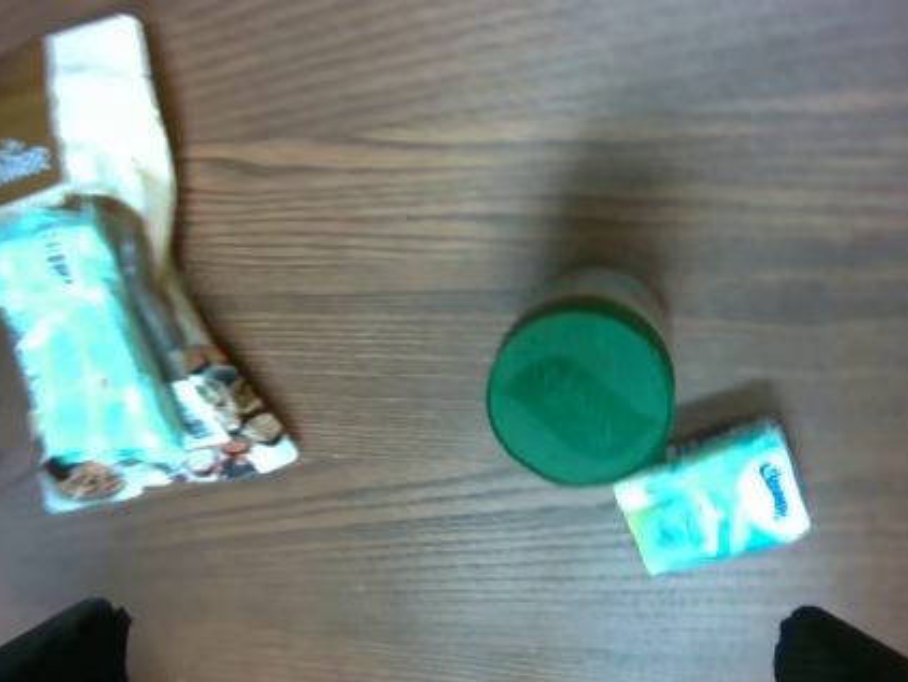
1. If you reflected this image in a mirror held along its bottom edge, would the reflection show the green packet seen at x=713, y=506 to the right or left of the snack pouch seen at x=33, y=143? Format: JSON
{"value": "right"}
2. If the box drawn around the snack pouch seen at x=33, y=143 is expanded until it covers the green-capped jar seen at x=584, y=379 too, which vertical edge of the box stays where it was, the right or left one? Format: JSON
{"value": "left"}
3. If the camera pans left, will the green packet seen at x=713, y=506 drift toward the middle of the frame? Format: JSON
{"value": "no"}
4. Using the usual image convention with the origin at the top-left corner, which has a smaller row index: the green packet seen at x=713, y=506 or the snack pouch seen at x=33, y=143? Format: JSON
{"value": "the snack pouch"}
